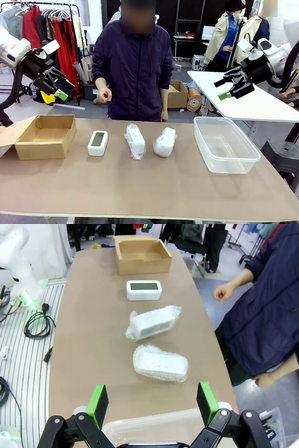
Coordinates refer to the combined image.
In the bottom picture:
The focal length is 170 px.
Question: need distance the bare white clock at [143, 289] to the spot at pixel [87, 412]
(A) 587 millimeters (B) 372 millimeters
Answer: (A) 587 millimeters

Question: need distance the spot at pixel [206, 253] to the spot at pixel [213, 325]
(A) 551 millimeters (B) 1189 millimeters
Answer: (B) 1189 millimeters

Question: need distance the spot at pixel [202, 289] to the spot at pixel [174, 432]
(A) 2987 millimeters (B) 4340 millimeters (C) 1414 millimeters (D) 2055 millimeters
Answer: (D) 2055 millimeters

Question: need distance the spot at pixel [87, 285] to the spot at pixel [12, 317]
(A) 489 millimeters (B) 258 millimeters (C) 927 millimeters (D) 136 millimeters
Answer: (A) 489 millimeters

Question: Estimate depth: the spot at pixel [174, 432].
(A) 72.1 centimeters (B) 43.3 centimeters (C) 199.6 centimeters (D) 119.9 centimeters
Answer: (B) 43.3 centimeters

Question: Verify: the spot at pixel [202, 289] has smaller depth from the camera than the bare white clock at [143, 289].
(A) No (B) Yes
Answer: (A) No

